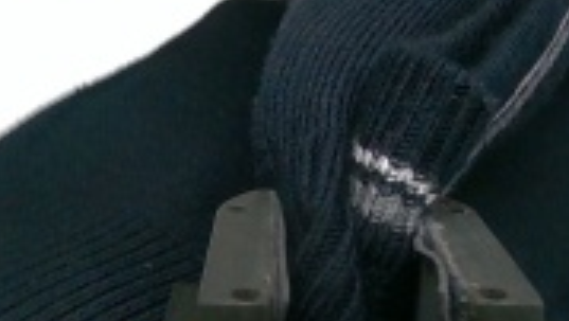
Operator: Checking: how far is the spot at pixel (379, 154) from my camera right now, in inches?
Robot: 4.5 in
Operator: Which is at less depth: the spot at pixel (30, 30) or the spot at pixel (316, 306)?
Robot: The spot at pixel (316, 306)
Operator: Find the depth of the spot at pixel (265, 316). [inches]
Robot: 3.0 in
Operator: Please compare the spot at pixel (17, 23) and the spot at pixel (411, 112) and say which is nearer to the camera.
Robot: The spot at pixel (411, 112)
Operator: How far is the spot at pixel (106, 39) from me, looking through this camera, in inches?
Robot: 13.6 in
